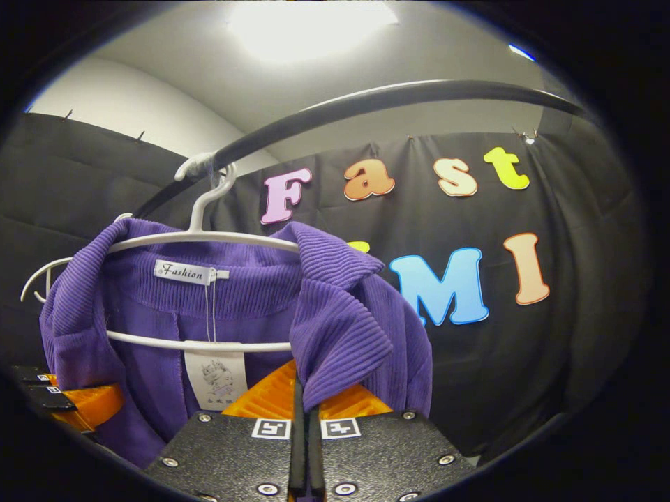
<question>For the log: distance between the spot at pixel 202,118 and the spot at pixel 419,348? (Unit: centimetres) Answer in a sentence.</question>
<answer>The estimated distance from the spot at pixel 419,348 to the spot at pixel 202,118 is 269.8cm.</answer>
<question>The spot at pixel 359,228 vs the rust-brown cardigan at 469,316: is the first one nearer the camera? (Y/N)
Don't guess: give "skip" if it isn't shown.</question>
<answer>skip</answer>
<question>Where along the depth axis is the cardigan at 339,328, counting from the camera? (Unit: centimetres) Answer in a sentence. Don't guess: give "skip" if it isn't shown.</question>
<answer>In this image, the depth of the cardigan at 339,328 is roughly 11.1cm.</answer>
